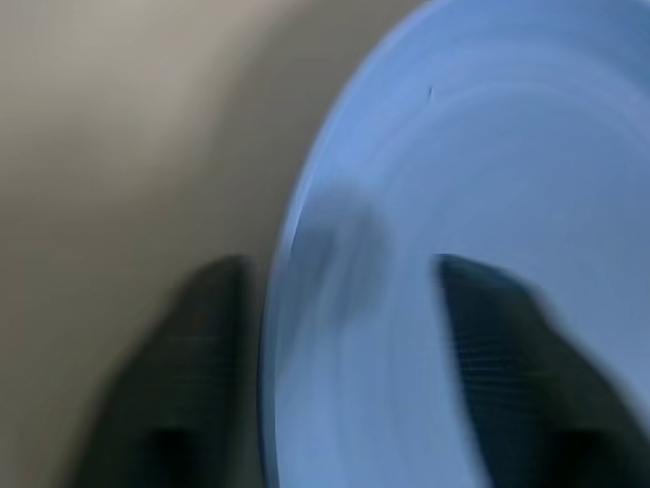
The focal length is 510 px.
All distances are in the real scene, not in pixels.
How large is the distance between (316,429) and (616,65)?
137mm

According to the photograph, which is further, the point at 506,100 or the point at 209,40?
the point at 506,100

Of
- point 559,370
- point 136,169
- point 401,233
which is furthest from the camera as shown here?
point 401,233

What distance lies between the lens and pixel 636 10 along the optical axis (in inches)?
5.69

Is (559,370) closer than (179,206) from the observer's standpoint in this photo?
Yes

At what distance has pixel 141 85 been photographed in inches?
3.70

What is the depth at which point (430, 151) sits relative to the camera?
128mm

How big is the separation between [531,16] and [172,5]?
9.2 centimetres

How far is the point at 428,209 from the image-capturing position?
0.415 feet

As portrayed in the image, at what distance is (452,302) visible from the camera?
0.316 feet

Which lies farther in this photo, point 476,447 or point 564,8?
point 564,8

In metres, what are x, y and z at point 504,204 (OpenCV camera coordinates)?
(0.048, -0.011, 0.138)

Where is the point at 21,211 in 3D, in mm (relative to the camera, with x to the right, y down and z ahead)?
(-52, -5, 84)

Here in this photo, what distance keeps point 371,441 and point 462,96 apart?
8.8 cm

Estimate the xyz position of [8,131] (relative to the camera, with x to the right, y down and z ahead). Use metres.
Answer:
(-0.055, -0.019, 0.083)

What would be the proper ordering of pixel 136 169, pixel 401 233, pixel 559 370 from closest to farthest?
pixel 559 370 < pixel 136 169 < pixel 401 233

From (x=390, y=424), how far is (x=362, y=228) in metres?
0.04

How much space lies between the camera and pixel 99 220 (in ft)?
0.29

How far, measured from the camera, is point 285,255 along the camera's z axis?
0.314 ft

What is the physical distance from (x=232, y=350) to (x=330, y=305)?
3.2 cm

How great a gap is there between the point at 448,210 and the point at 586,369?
0.06 metres

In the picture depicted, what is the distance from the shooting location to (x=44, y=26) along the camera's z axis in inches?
3.42

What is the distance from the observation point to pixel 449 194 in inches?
5.14
